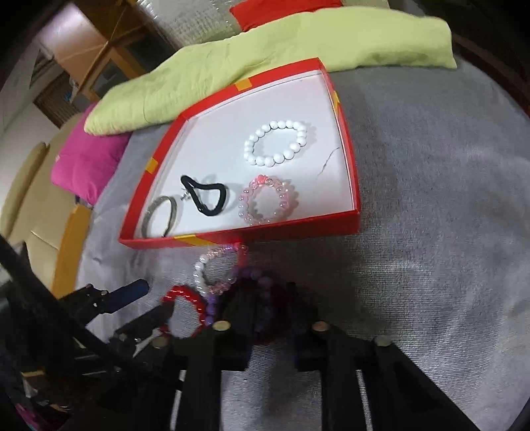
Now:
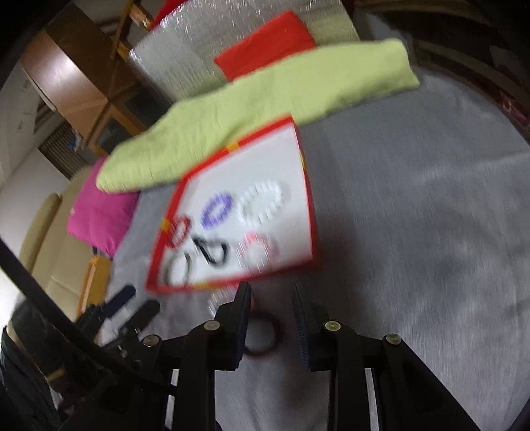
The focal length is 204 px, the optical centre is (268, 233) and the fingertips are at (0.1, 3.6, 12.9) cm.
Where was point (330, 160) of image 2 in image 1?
[364, 108]
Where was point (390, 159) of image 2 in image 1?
[432, 124]
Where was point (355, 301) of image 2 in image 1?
[402, 279]
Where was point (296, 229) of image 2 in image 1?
[323, 175]
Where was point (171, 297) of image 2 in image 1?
[149, 252]
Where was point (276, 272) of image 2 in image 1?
[292, 223]
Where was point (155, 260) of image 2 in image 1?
[135, 207]
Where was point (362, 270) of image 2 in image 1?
[409, 241]
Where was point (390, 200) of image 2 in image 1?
[434, 165]
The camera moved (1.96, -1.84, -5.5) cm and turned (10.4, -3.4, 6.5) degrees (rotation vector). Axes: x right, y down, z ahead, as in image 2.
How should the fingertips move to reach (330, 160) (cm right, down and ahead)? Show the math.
Same point in image 1: (364, 108)
Lens distortion: too large to triangulate
Depth ~ 24.5 cm
Right of the camera ~ 8.1 cm
Down from the camera ~ -9.4 cm
Offset = (right, down, depth) - fingertips = (8.1, -9.4, 24.5) - (0.1, 3.6, 12.9) = (8.0, -13.0, 11.6) cm
Would closing now pinch that exact spot? no
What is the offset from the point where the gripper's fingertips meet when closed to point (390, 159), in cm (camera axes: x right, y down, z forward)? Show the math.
Same point in image 1: (432, 124)
Lens distortion: too large to triangulate
Depth ~ 19.8 cm
Right of the camera ~ 14.5 cm
Down from the camera ~ -8.7 cm
Offset = (right, down, depth) - fingertips = (14.5, -8.7, 19.8) - (0.1, 3.6, 12.9) = (14.4, -12.3, 6.9) cm
Would closing now pinch that exact spot? no
